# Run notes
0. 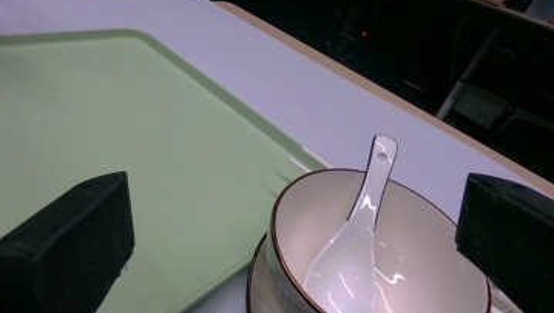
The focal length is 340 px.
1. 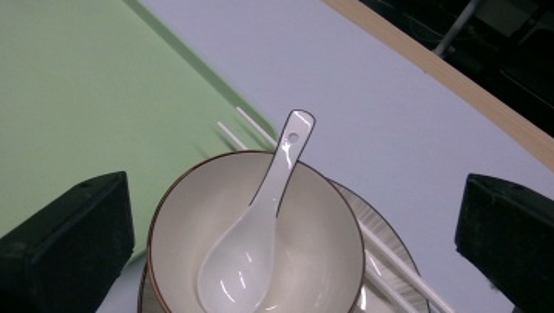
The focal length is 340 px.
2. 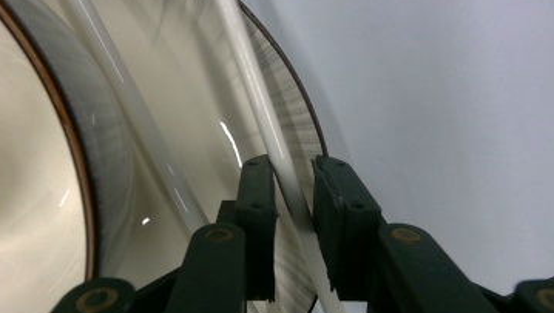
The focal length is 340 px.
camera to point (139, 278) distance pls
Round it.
Roughly 11 centimeters.
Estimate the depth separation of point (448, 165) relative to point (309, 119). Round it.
Depth difference is 4 centimeters.
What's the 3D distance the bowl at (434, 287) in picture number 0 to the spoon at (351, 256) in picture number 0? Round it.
It's about 5 centimeters.
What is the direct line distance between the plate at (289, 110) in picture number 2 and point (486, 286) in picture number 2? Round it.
I get 13 centimeters.
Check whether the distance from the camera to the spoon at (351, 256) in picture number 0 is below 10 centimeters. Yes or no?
No.
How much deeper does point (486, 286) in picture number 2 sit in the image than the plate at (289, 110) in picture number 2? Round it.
It's 6 centimeters farther away.
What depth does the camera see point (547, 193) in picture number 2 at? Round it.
The depth is 15 centimeters.
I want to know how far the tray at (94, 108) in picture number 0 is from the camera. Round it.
32 centimeters, roughly.
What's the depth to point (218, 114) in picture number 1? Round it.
Its depth is about 31 centimeters.
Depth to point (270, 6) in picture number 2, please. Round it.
Depth: 12 centimeters.
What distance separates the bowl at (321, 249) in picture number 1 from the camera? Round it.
Around 21 centimeters.
